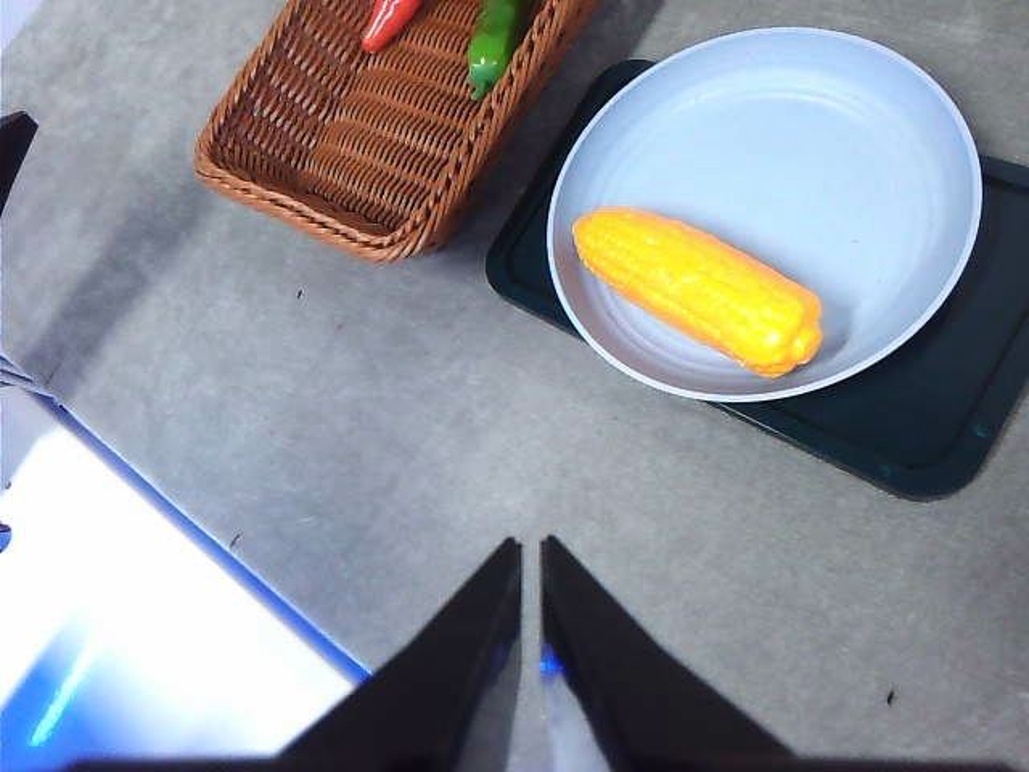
<question>narrower than 0.1 m, the orange-yellow corn?</question>
<answer>yes</answer>
<question>What size is the orange-yellow corn along its longest edge, in metres? Just the number.</question>
<answer>0.132</answer>
<question>Which one is closer to the lens, the brown wicker basket or the orange-yellow corn, in this image?</question>
<answer>orange-yellow corn</answer>
<question>Please tell me the depth of the flat black tray as seen from the camera. Use metres. Just the number.</question>
<answer>0.316</answer>
<question>How distant is the orange-yellow corn located at (x=696, y=290) from the blue plate located at (x=852, y=131), in metres? Just the number.</question>
<answer>0.130</answer>
